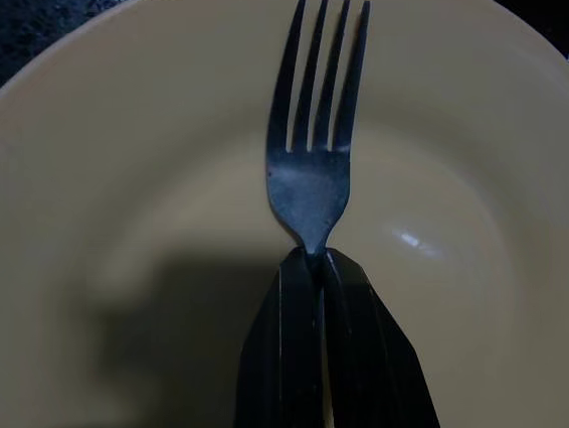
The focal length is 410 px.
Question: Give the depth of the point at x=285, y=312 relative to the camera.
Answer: 7.9 centimeters.

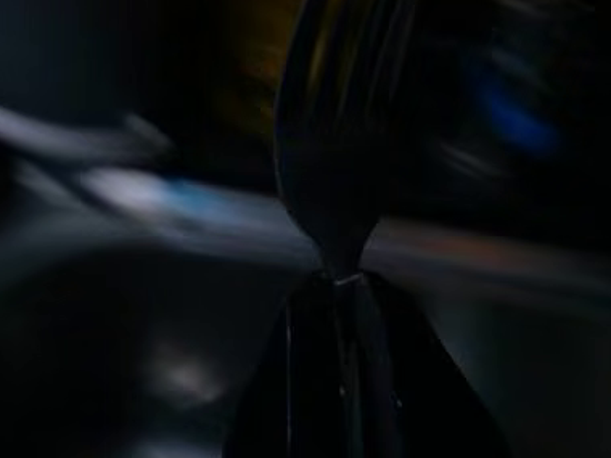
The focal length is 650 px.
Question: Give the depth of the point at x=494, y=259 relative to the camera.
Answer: 32.9 centimeters.

